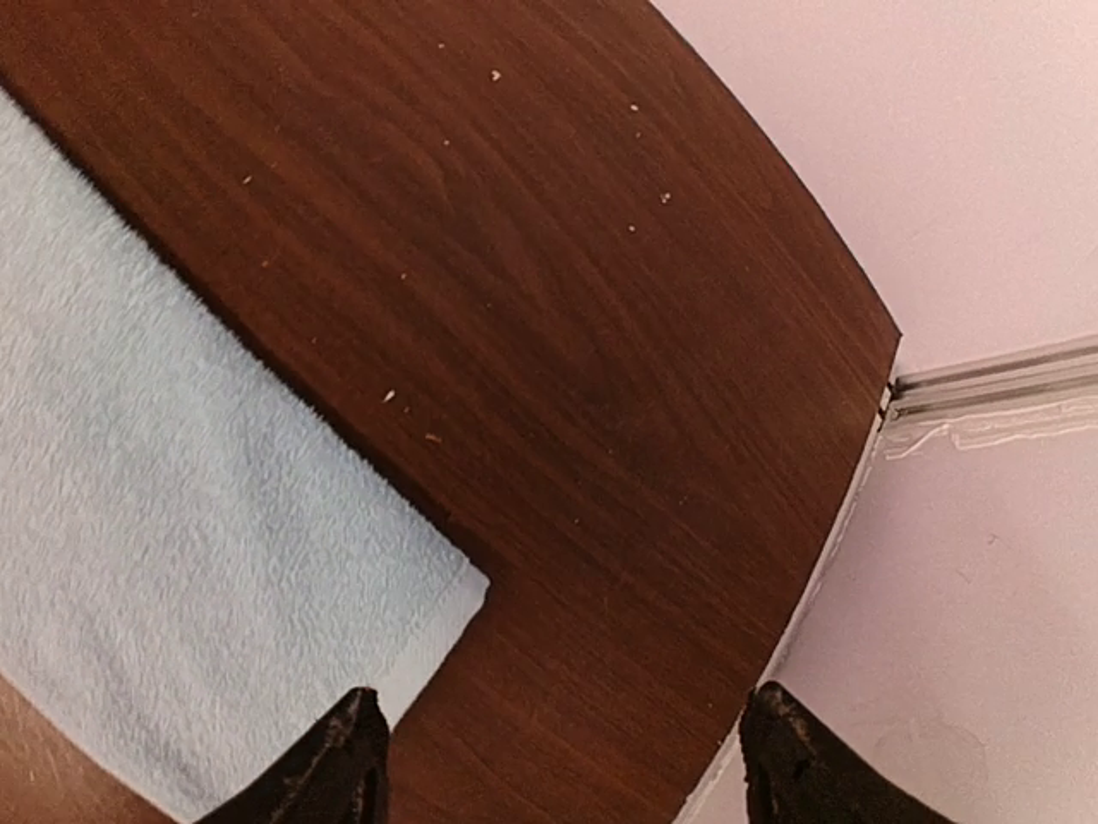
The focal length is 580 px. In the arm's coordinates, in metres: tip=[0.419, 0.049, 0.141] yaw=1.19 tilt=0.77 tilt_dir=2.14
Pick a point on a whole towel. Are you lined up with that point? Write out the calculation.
Whole towel: at (211, 570)
Spot straight below the gripper: (399, 617)
Offset right in the image ≈ -0.070 m
Offset up in the image ≈ 0.015 m
Image right, in the arm's axes = (cos(yaw), sin(yaw)) = (cos(1.19), sin(1.19)) = (0.372, 0.928)
Image up, in the arm's axes = (-sin(yaw), cos(yaw)) = (-0.928, 0.372)
Move = offset right · image right + offset up · image up = -0.070 · (0.372, 0.928) + 0.015 · (-0.928, 0.372) = (-0.040, -0.059) m
Target = tip + move = (0.419, 0.049) + (-0.040, -0.059) = (0.379, -0.010) m
Length of the move = √((-0.040)² + (-0.059)²) = 0.071 m
Lined up (within 0.02 m)? 0.071 ≥ 0.02, so no
